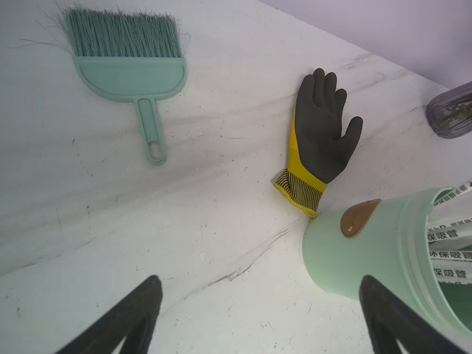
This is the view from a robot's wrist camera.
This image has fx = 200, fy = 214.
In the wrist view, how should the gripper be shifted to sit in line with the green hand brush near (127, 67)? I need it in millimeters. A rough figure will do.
Go 163 mm to the left and 88 mm up.
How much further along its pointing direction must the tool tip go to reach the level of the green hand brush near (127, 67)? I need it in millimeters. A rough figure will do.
Still 207 mm.
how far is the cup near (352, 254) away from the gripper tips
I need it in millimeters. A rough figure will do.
Around 145 mm to the cup near (352, 254).
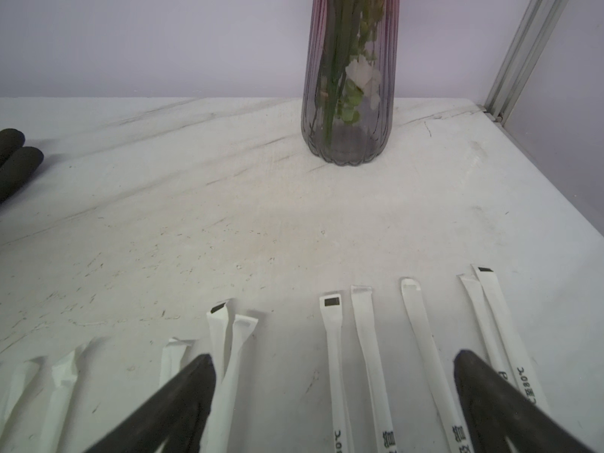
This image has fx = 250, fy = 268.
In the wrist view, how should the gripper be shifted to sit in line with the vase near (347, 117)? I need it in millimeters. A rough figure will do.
Go 12 mm to the right and 61 mm up.
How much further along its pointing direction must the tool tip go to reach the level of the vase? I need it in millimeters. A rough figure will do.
Still 203 mm.
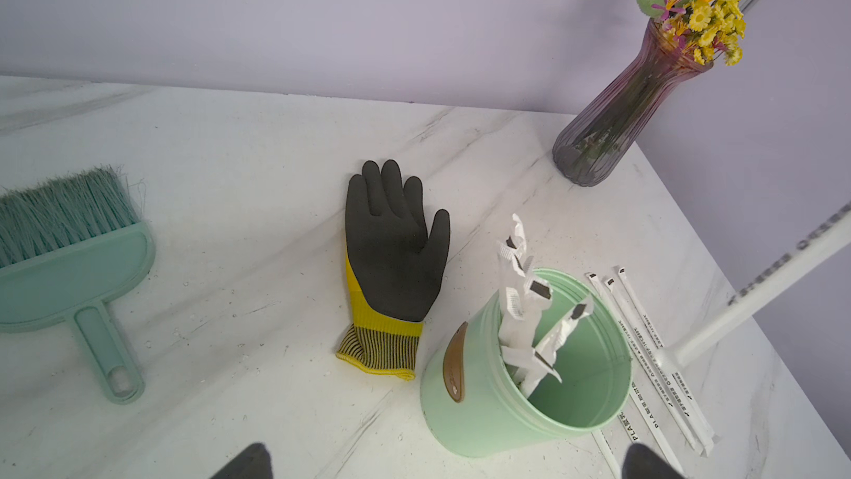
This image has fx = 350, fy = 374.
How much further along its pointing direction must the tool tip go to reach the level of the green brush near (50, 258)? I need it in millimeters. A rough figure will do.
Still 184 mm.
